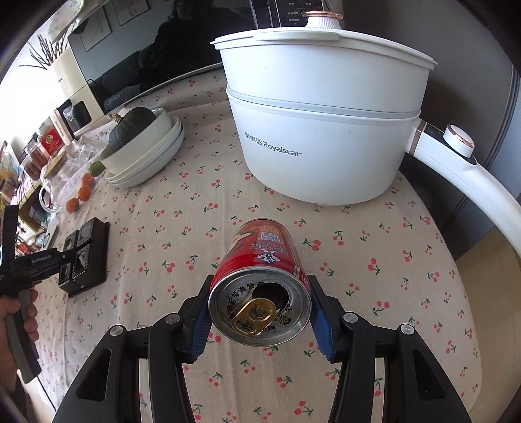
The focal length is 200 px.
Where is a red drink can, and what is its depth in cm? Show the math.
Pixel: (260, 247)
Edge pixels: (208, 305), (301, 267)
Apparent size = √((301 - 208)² + (305 - 267)²) = 100 px
Real size ≈ 4.8 cm
Depth = focal length · real size / apparent size = 200 · 4.8 / 100 = 9.6 cm
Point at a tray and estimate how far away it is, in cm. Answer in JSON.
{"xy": [98, 247], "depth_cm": 22.2}
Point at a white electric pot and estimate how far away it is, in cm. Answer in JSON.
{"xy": [326, 130], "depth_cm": 13.2}
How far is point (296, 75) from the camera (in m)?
0.102
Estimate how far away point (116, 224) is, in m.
0.259
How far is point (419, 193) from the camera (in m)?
0.215
